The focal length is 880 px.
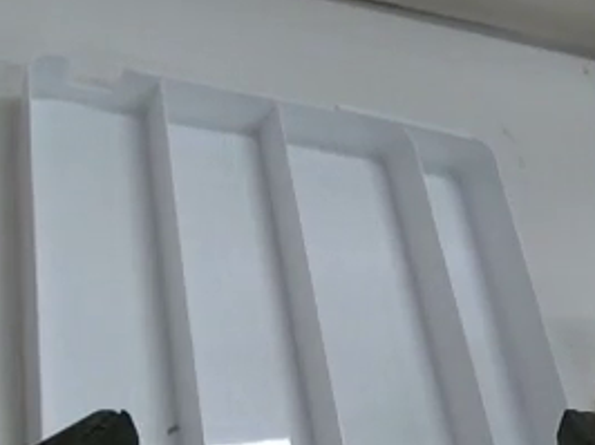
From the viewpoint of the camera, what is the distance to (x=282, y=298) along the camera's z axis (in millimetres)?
547

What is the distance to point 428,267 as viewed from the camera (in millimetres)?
602

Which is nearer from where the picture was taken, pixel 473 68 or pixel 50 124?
pixel 50 124

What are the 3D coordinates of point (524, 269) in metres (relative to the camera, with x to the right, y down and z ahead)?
(0.162, 0.033, 0.613)

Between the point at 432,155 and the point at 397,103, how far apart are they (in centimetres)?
6.7

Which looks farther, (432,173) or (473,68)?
(473,68)

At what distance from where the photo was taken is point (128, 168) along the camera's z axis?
553 mm

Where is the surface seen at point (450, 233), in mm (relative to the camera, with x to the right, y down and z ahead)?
(114, 9, 649)

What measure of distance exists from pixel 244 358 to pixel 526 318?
211mm

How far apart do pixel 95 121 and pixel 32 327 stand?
0.16 meters

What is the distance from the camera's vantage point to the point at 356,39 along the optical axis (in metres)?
0.73

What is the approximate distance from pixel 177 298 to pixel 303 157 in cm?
16.8

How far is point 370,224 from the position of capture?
0.62 meters

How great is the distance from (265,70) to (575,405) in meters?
0.33

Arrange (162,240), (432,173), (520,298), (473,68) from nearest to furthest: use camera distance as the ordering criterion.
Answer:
(162,240)
(520,298)
(432,173)
(473,68)

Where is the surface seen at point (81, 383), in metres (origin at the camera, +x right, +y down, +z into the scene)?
(-0.111, 0.084, 0.459)

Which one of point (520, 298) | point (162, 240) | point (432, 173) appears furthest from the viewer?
point (432, 173)

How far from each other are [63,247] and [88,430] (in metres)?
0.38

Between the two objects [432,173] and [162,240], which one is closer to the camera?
[162,240]

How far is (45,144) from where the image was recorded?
53.8 cm

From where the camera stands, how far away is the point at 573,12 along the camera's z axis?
34.59 inches

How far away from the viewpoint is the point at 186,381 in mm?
472

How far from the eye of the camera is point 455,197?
672 mm
